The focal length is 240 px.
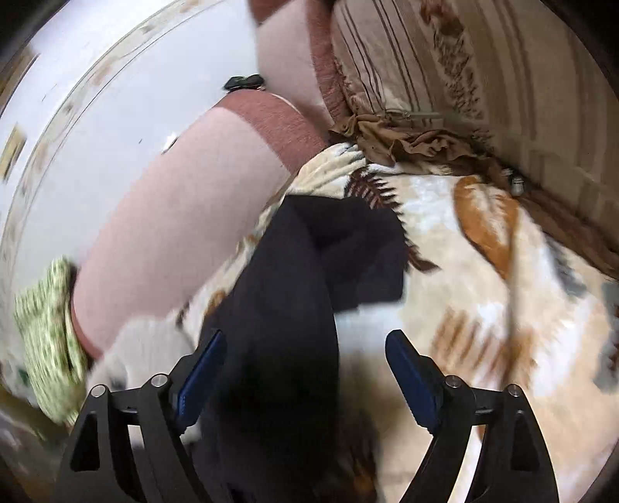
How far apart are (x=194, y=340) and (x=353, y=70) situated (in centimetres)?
51.8

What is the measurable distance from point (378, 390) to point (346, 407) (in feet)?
0.104

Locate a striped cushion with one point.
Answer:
(484, 77)

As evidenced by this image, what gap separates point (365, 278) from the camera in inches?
9.42

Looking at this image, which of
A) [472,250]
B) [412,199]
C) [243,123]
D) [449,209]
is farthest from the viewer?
[243,123]

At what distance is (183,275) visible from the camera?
41.8 cm

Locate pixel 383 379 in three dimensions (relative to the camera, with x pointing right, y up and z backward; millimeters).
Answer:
(66, -95, -177)

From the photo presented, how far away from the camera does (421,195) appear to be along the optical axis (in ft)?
0.893

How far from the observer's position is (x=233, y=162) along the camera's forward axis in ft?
1.243

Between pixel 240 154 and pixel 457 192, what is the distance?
35.1 cm

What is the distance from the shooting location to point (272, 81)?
0.428 meters

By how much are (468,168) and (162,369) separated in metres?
0.488

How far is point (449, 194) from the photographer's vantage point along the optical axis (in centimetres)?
25.1

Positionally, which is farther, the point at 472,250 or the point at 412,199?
the point at 412,199

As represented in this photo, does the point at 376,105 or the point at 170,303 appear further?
the point at 170,303

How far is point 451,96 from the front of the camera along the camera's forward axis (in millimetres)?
195

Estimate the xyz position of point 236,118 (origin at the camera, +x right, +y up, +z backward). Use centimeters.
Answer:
(-13.2, 28.2, -37.7)

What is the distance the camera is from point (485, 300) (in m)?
0.174
